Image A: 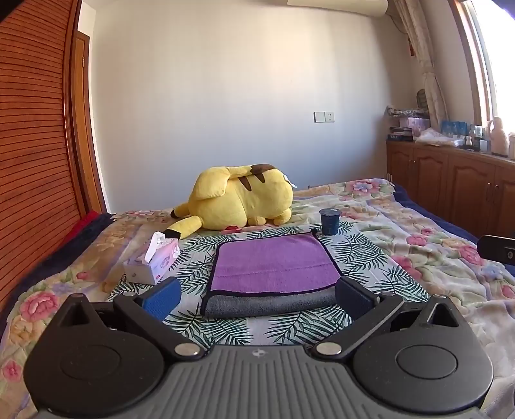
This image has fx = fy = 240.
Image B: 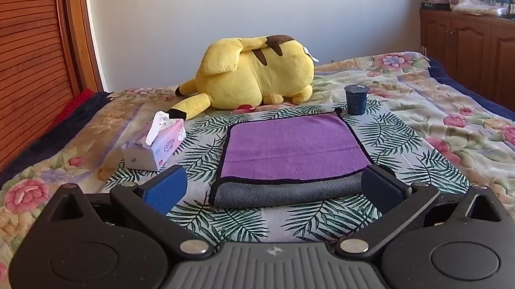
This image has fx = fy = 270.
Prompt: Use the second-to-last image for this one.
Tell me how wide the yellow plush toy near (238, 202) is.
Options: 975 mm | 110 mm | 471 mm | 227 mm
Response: 227 mm

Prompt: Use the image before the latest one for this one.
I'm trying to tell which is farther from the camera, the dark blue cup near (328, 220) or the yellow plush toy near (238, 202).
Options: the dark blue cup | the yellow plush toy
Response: the yellow plush toy

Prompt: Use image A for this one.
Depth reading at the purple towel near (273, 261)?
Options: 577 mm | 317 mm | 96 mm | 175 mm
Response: 577 mm

